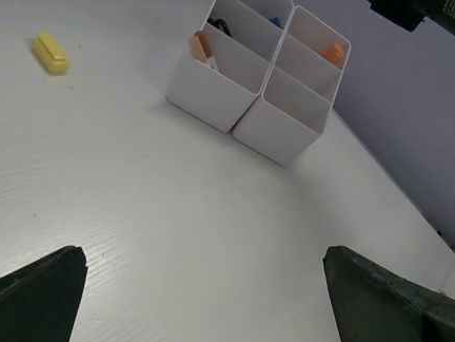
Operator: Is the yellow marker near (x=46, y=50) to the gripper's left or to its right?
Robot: Left
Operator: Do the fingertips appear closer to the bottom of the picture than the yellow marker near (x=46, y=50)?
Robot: Yes
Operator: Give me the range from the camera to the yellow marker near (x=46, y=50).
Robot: Around 42.2 cm
